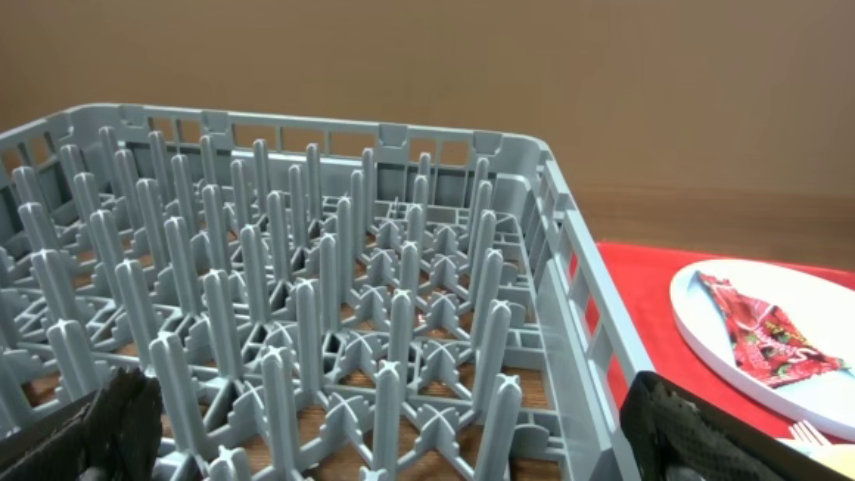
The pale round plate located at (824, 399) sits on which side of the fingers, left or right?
right
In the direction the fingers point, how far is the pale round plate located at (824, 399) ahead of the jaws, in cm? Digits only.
16.2
